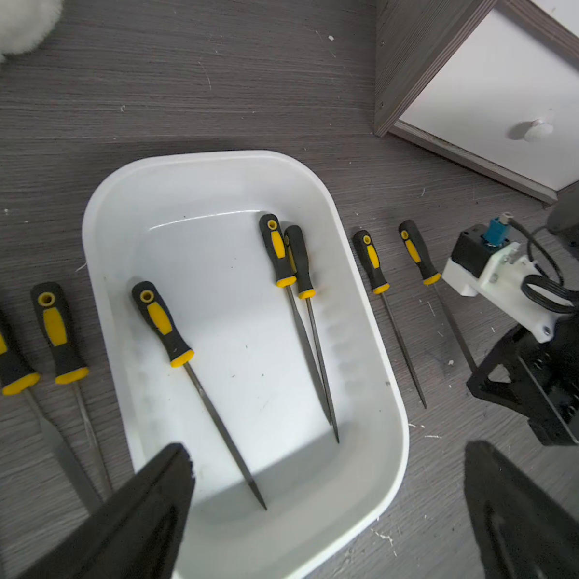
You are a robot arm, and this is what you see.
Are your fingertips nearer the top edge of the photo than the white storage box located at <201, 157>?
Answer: No.
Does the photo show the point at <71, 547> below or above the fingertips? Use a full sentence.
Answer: The point at <71, 547> appears below the fingertips in the photo.
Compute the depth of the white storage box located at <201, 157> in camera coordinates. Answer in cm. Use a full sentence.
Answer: The estimated depth of the white storage box located at <201, 157> from the camera is 21.7 centimetres.
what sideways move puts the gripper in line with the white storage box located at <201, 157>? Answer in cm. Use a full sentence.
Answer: The lateral shift required before the jaws line up with the white storage box located at <201, 157> is 8.1 centimetres to the left.
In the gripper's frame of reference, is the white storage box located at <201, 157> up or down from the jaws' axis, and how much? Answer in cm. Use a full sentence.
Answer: The vertical component of the white storage box located at <201, 157>'s offset from the gripper axis, in the wrist image, is 5.8 centimetres up.
